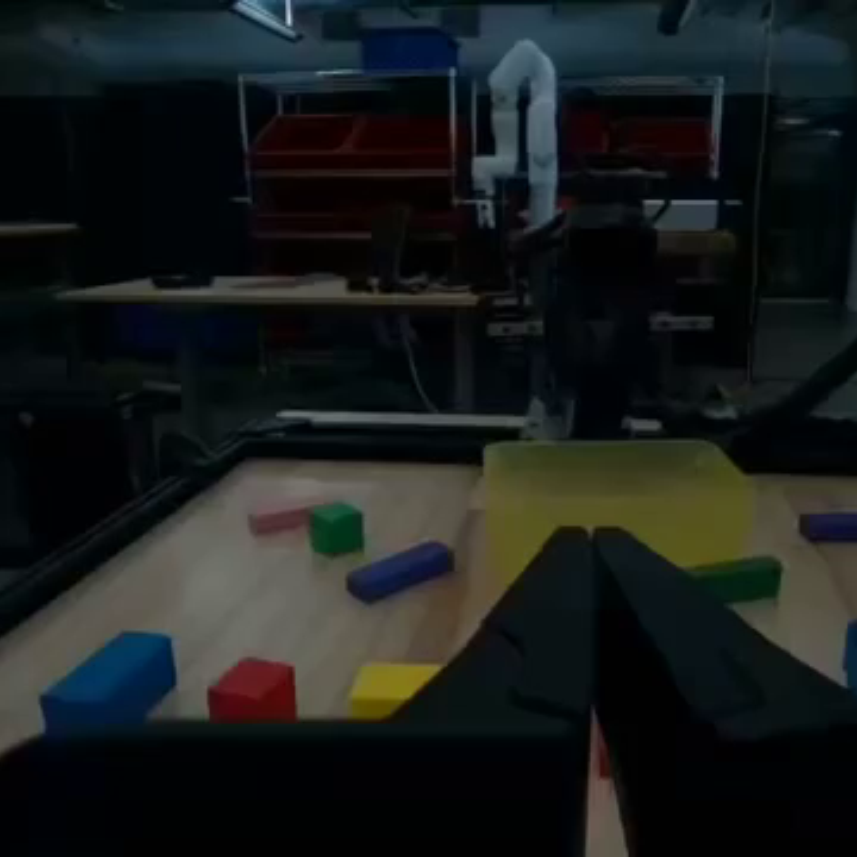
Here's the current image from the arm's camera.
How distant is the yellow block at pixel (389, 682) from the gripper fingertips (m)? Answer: 0.294 meters.
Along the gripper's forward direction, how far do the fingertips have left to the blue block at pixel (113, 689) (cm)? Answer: 21.3 centimeters.
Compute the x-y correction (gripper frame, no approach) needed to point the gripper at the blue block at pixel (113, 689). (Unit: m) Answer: Left: 0.215 meters, then down: 0.190 meters.
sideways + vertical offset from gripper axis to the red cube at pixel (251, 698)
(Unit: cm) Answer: Left: 14.4 centimeters, then down: 18.8 centimeters.
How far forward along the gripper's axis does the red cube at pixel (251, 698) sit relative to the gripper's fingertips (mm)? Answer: 204 millimeters.
